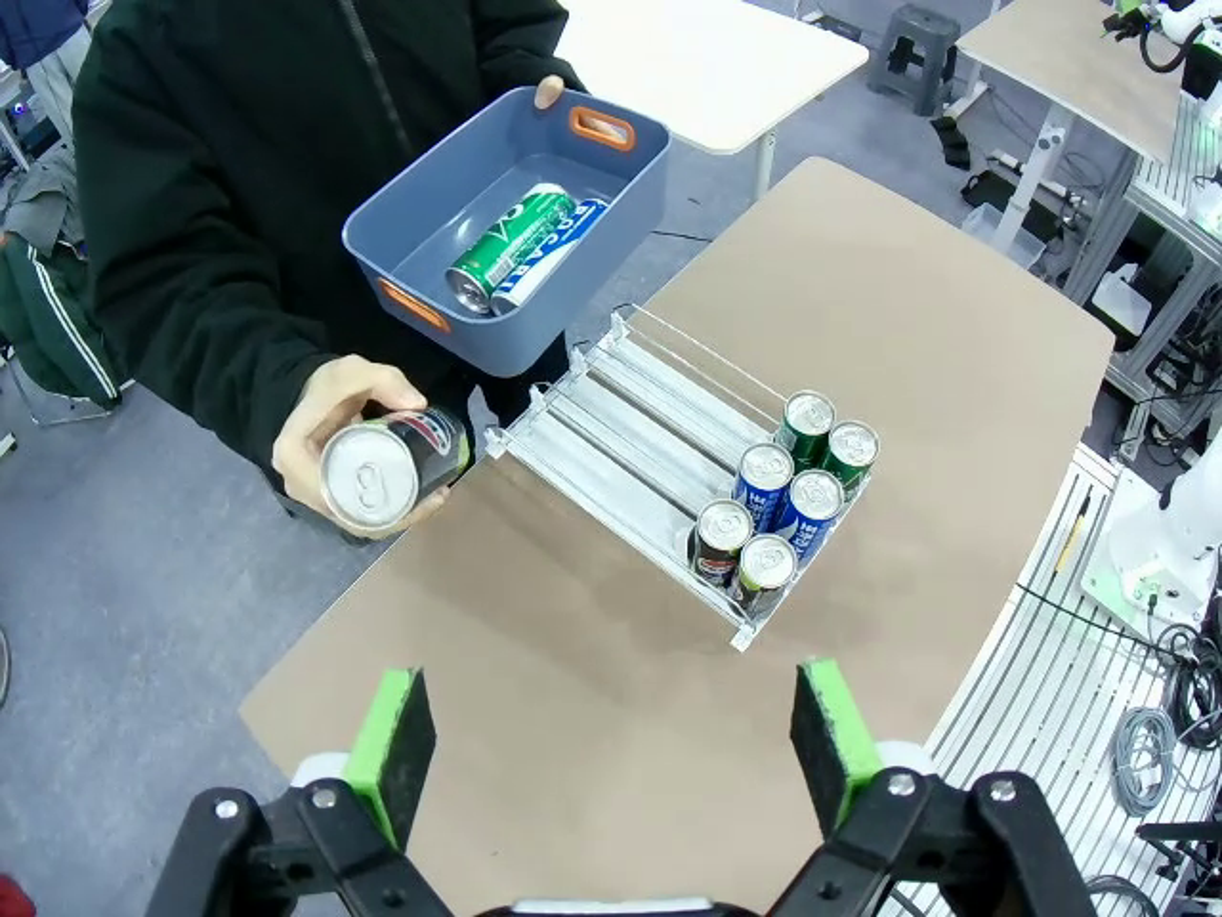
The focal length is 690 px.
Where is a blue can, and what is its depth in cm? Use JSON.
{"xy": [766, 469], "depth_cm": 62.9}
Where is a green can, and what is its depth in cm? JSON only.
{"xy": [506, 243], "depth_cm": 56.0}
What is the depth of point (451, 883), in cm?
58.2
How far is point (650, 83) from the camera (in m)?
1.19
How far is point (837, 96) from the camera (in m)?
2.64
